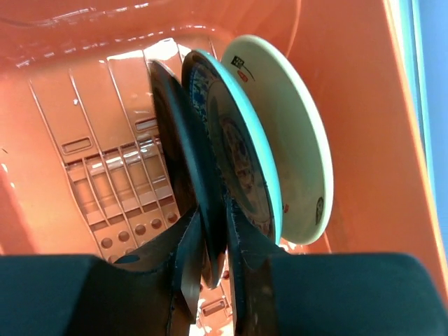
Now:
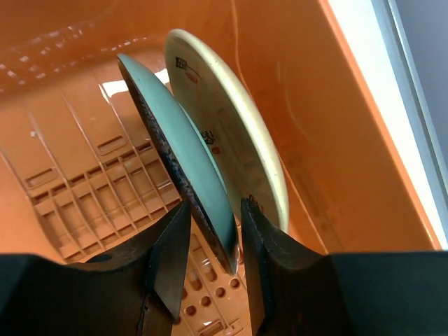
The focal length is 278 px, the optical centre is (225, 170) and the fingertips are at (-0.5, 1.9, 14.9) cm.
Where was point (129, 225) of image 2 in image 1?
[154, 202]
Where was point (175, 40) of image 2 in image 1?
[247, 45]
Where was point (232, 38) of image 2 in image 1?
[287, 45]
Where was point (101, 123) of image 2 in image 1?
[140, 101]
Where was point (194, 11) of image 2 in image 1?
[254, 12]
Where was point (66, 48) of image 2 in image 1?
[116, 25]
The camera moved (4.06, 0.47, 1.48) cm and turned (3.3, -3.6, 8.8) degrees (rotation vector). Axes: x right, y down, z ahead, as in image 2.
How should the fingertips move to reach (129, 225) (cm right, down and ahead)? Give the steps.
In image 1: (154, 202)
Lens distortion: small
Corrected for the turn = (154, 202) rotated by (-3.3, 3.6, -8.8) degrees = (179, 227)
Shift in x = 179 - 129 = 50 px
Pixels from centre = 179 - 225 = -46 px
Depth = (focal length * move right - pixels from centre * move ahead) / shift = (278 * 4.06 - (-46) * 1.48) / 50 = (1128.68 - (-68.08)) / 50 = 1196.76 / 50 = 23.9 cm
Right of the camera = (x - centre x) * depth / focal length = (129 - 225) * 23.9 / 278 = -8.3 cm
Down from the camera = (y - centre y) * depth / focal length = (225 - 170) * 23.9 / 278 = 4.7 cm
Offset = (right, down, depth) - fingertips = (-8.3, 4.7, 23.9) - (-0.5, 1.9, 14.9) = (-7.8, 2.8, 9.0) cm
Is that point where the fingertips would close? no
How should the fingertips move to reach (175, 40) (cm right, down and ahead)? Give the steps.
In image 1: (247, 45)
Lens distortion: small
Corrected for the turn = (247, 45) rotated by (-3.3, 3.6, -8.8) degrees = (246, 60)
Shift in x = 246 - 175 = 71 px
Pixels from centre = 246 - 225 = 21 px
Depth = (focal length * move right - pixels from centre * move ahead) / shift = (278 * 4.06 - 21 * 1.48) / 71 = (1128.68 - 31.08) / 71 = 1097.6 / 71 = 15.5 cm
Right of the camera = (x - centre x) * depth / focal length = (175 - 225) * 15.5 / 278 = -2.8 cm
Down from the camera = (y - centre y) * depth / focal length = (40 - 170) * 15.5 / 278 = -7.2 cm
Offset = (right, down, depth) - fingertips = (-2.8, -7.2, 15.5) - (-0.5, 1.9, 14.9) = (-2.3, -9.1, 0.6) cm
Is that point where the fingertips would close? no
